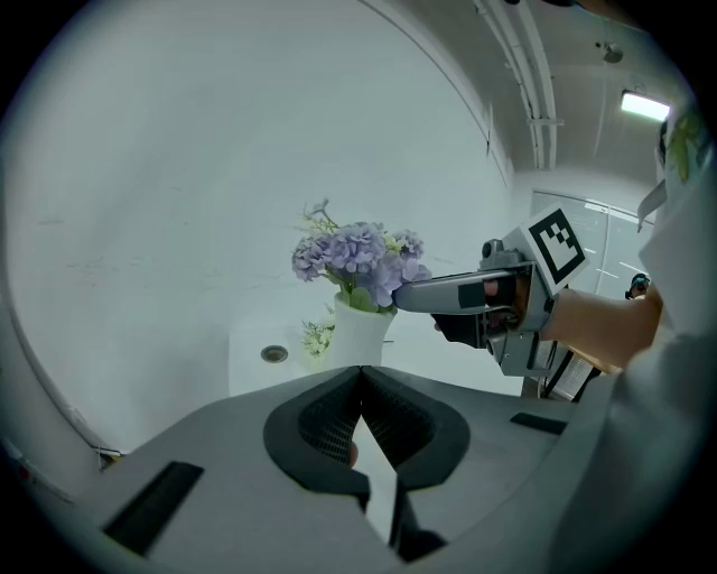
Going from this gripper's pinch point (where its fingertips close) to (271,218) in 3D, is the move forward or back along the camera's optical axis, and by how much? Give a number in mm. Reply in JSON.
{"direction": "forward", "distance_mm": 302}

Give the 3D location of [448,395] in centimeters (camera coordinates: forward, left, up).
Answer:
(6.5, -4.2, -5.1)

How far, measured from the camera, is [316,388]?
0.08m

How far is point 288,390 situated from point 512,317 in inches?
7.53

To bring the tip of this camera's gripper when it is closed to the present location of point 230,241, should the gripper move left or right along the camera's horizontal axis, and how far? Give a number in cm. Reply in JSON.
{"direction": "left", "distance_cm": 33.9}

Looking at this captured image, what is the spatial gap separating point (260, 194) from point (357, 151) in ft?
1.12

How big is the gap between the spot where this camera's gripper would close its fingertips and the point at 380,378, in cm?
2.1

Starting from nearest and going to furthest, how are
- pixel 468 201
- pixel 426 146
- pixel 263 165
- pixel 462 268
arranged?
pixel 263 165, pixel 426 146, pixel 468 201, pixel 462 268

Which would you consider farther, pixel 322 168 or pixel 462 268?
pixel 462 268

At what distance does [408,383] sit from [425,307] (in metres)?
0.08

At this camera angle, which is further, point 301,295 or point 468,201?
point 468,201

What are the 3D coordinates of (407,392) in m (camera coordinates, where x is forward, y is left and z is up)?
(0.072, -0.024, -0.051)

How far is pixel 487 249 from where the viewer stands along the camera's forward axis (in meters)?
0.16

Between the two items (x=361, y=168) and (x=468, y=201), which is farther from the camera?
(x=468, y=201)

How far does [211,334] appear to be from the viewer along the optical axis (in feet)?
1.30

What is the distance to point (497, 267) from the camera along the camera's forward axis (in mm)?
125

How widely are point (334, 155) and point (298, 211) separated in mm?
212

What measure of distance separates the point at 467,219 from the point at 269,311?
4.341 feet

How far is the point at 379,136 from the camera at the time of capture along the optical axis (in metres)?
0.49

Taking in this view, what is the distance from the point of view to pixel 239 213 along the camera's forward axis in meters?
0.36

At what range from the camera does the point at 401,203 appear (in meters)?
0.65

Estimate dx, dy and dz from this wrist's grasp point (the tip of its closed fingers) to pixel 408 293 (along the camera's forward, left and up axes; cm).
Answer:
(4.1, -3.8, 4.7)

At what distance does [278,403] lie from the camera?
0.202 feet

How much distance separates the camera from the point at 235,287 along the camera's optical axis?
0.41 meters

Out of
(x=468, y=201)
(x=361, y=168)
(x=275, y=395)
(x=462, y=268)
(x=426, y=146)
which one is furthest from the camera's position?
(x=462, y=268)

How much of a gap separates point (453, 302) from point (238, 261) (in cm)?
48.7

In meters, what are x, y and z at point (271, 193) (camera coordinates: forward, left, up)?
(0.390, 0.230, 0.249)
